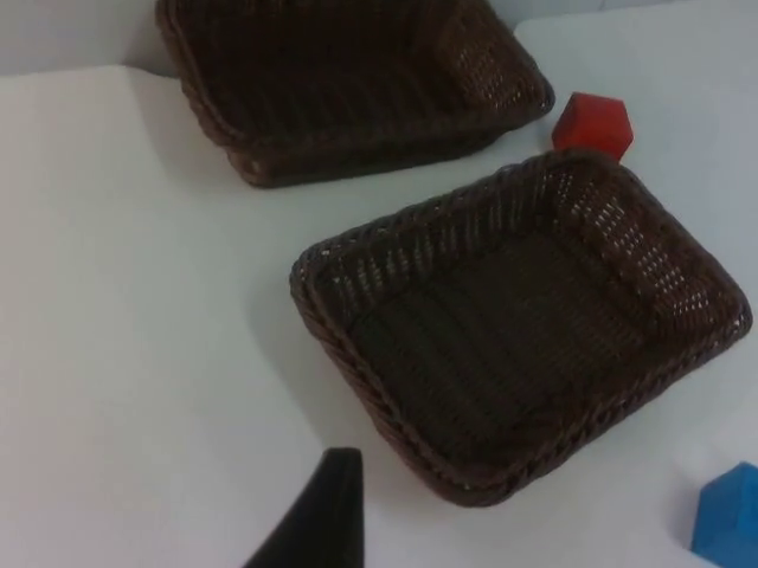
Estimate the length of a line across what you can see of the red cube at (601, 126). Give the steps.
Actual size: about 6.2 cm
Opposite edges: (560, 119), (633, 132)
Apparent size = sqrt((633 - 560)^2 + (132 - 119)^2) = 74 px
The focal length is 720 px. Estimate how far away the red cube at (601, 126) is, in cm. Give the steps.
Distance = focal length * actual size / apparent size = 720 * 6.2 / 74 = 60.3 cm
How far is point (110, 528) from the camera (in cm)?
39.9
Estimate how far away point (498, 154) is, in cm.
64.5
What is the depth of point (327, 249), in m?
0.464
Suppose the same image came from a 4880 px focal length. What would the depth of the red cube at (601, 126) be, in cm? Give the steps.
Distance = focal length * actual size / apparent size = 4880 * 6.2 / 74 = 408.9 cm
